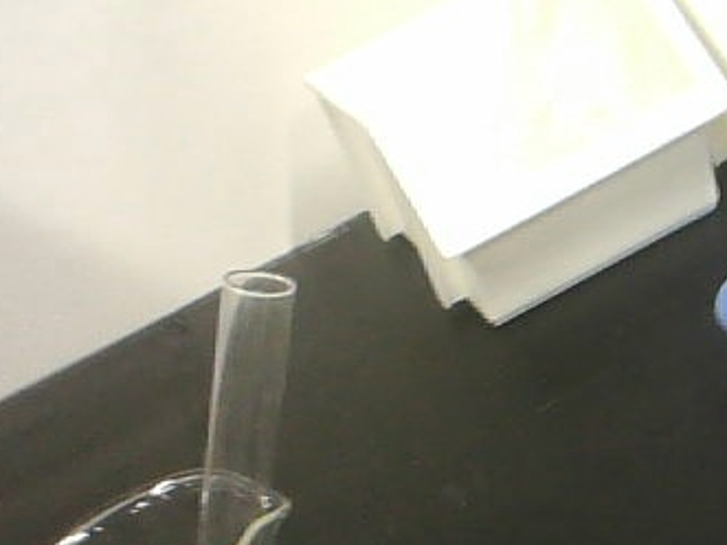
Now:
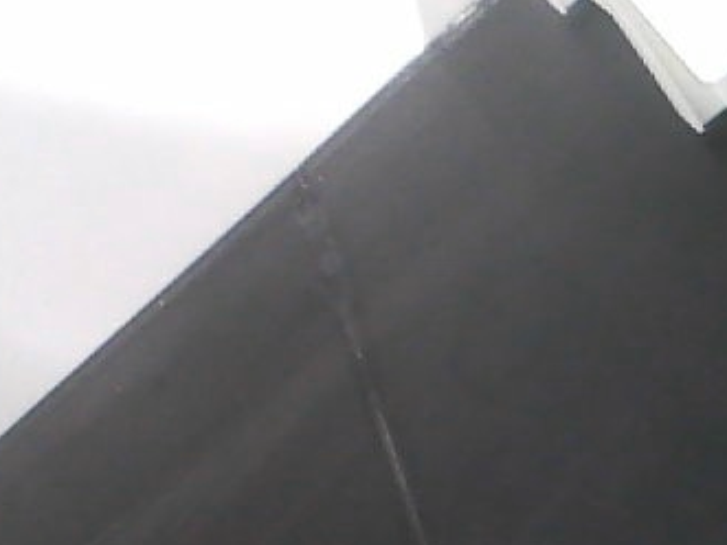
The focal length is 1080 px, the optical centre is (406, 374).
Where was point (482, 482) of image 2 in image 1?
hidden
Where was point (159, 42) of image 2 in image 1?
[102, 190]
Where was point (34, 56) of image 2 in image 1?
[8, 174]
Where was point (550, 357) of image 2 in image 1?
[327, 423]
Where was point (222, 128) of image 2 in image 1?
[129, 262]
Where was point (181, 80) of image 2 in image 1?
[109, 220]
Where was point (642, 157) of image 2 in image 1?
[414, 324]
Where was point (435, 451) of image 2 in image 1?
hidden
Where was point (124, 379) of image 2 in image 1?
out of view
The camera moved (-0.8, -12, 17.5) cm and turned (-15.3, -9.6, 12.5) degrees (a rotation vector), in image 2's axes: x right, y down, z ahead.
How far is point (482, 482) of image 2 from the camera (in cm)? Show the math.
Same point in image 1: hidden, so can't triangulate
Estimated depth ≈ 36.3 cm
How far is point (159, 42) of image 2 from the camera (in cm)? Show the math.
Same point in image 1: (102, 190)
Lens distortion: small
Corrected for the turn = (102, 190) rotated by (15.3, 9.6, -12.5) degrees = (208, -58)
Shift in y = -58 - 42 = -100 px
Pixels from centre = -58 - 374 = -432 px
Depth = (focal length × move down - pixels from centre × move ahead) / shift = (1080 × (-12) - (-432) × 17.5) / (-100) = (-12960 - (-7560)) / (-100) = -5400 / (-100) = 54.0 cm
